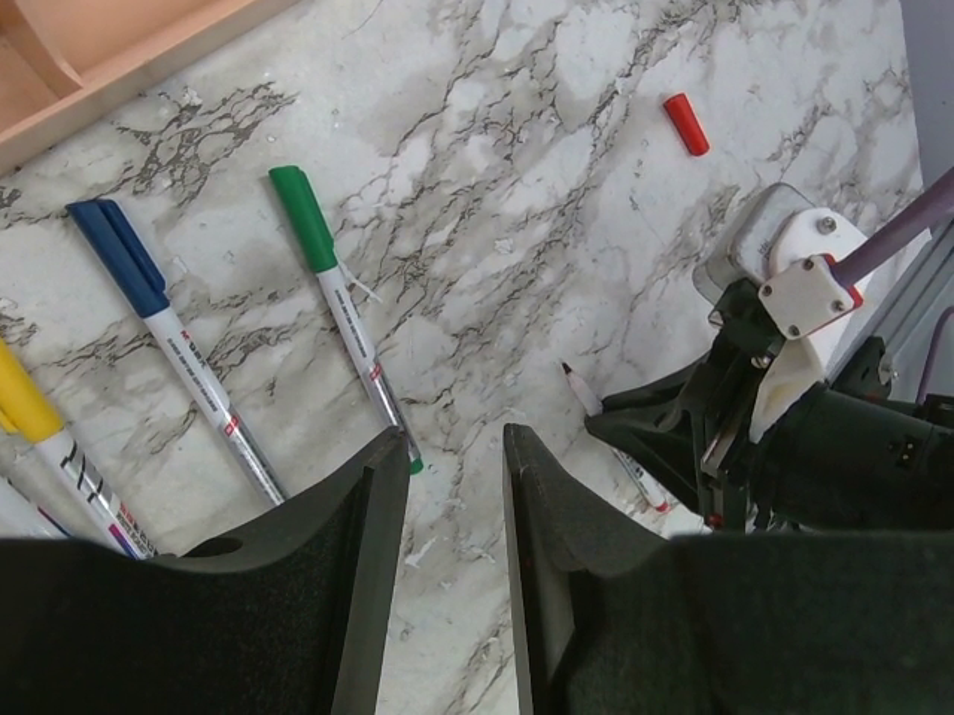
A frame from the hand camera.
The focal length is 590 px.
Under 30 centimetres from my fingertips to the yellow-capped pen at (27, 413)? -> yes
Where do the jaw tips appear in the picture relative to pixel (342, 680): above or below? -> above
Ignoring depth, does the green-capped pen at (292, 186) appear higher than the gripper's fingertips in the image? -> yes
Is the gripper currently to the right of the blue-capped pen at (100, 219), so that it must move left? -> yes
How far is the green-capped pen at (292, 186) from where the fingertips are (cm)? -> 12.8 centimetres
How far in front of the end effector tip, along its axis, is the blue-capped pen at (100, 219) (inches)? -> 3.0 inches
